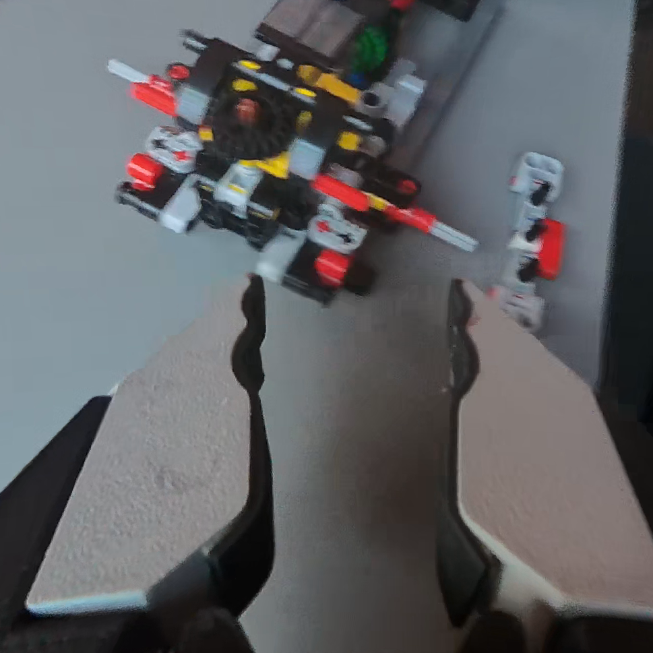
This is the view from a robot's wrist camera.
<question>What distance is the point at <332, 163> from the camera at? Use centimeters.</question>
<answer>around 15.2 centimeters</answer>
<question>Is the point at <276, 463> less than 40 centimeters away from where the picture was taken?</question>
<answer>yep</answer>
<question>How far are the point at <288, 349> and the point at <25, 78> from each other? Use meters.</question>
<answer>around 0.137 meters</answer>
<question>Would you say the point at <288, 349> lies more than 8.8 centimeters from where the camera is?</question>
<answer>yep</answer>
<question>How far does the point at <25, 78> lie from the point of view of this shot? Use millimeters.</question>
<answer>around 201 millimeters</answer>
